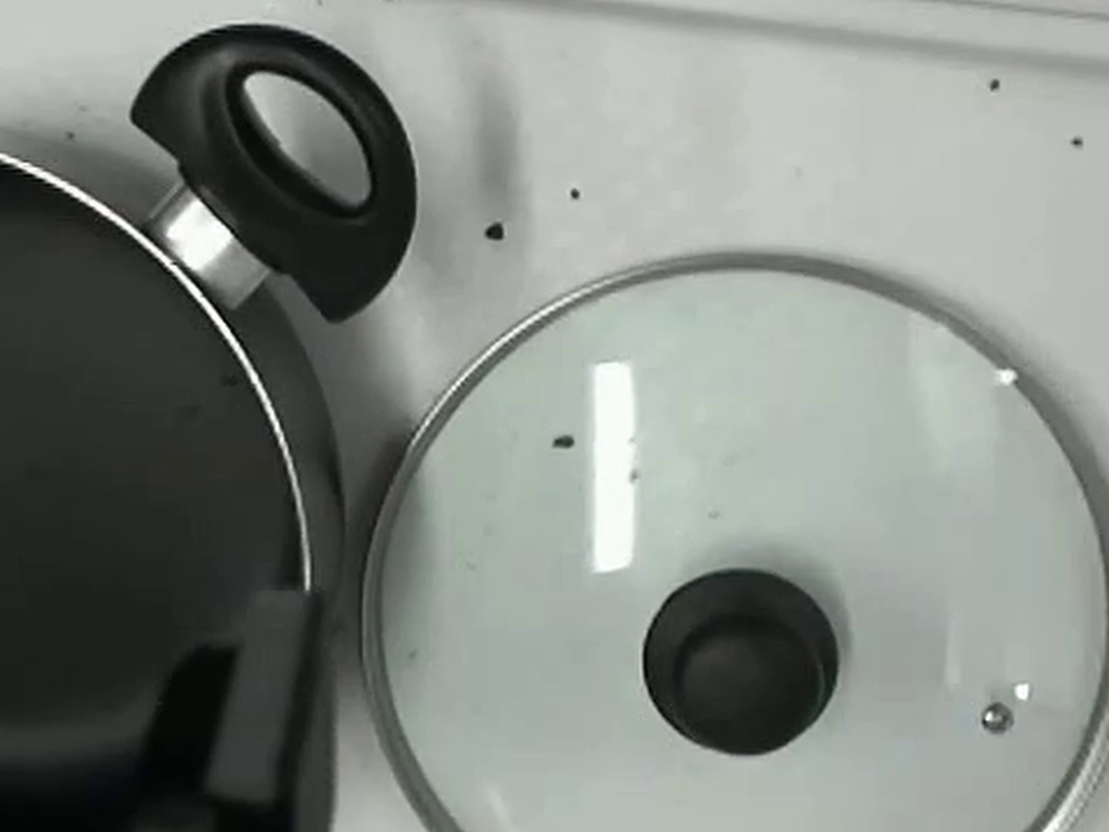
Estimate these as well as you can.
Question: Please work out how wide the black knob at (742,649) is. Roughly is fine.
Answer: Roughly 0.06 m.

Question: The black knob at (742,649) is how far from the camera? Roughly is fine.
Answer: Roughly 0.51 m.

